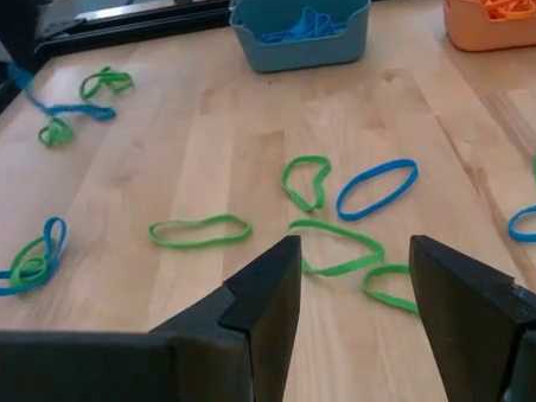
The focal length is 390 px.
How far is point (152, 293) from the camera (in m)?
0.26
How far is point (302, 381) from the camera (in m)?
0.20
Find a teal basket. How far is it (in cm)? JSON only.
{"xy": [267, 12], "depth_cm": 48.1}
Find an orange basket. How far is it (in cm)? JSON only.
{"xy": [506, 11], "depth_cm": 40.0}
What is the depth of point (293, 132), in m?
0.36
